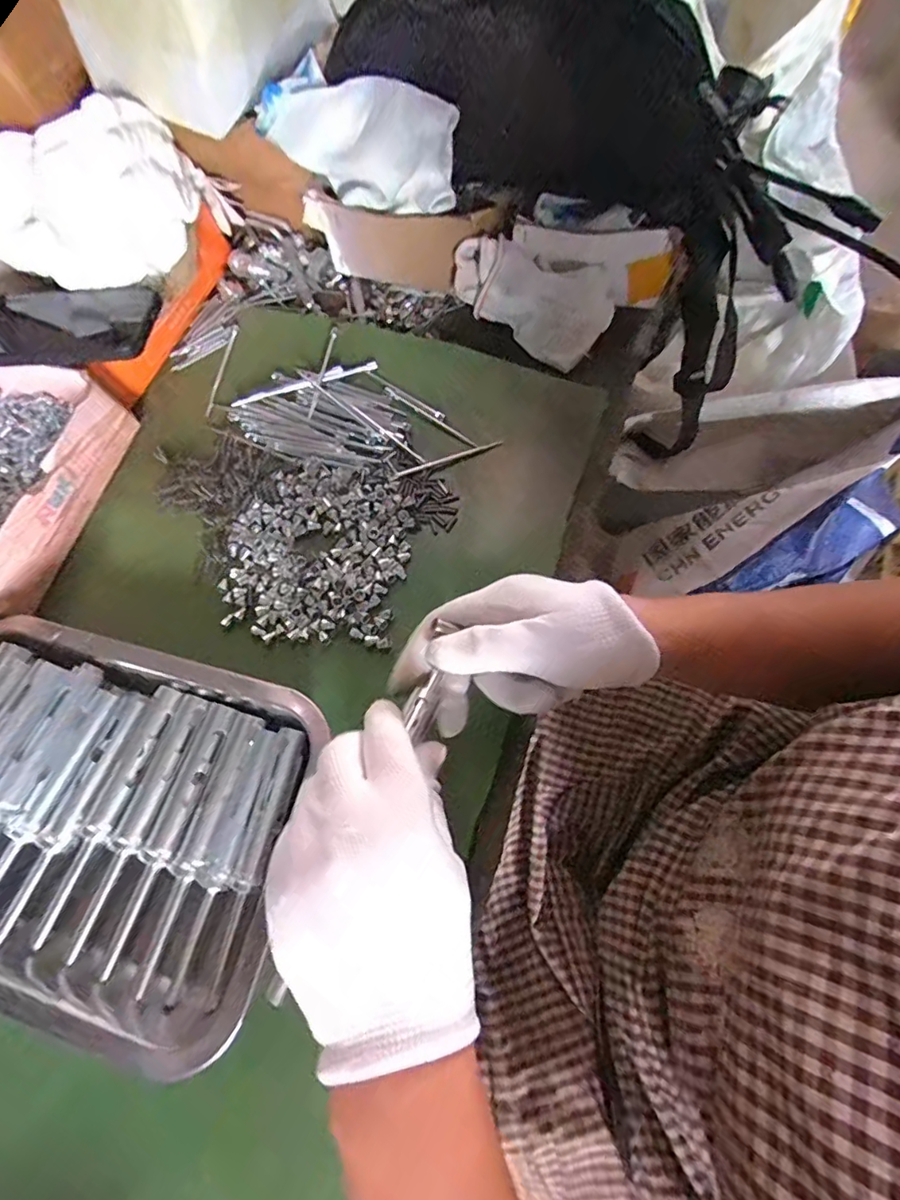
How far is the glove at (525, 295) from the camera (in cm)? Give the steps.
Edge pixels: (453, 273), (611, 321)
True span ≈ 12.9 cm
Span in the image = √((611 - 453)² + (321 - 273)²) = 165 px
Focal length ≈ 520 px
Depth = focal length × true span / span in the image = 520 × 12.9 / 165 = 40.7 cm
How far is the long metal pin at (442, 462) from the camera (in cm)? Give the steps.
Edge pixels: (396, 476), (501, 443)
True span ≈ 8.1 cm
Span in the image = √((501 - 396)² + (476 - 443)²) = 110 px
Depth = focal length × true span / span in the image = 520 × 8.1 / 110 = 38.3 cm
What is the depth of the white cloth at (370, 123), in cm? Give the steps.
Edge pixels: (255, 106), (453, 171)
True span ≈ 14.6 cm
Span in the image = √((453 - 255)² + (171 - 106)²) = 208 px
Depth = focal length × true span / span in the image = 520 × 14.6 / 208 = 36.5 cm
